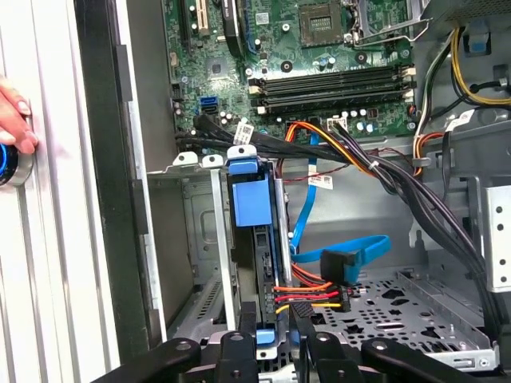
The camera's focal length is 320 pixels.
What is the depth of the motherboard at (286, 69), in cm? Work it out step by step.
True size ~ 24.3 cm
Edges: (169, 69), (413, 69)
Apparent size = 413 - 169 = 244 px
Depth = focal length * true size / apparent size = 320 * 24.3 / 244 = 31.9 cm
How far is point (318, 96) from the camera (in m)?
0.316
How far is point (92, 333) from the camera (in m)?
0.369
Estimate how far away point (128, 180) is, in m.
0.179
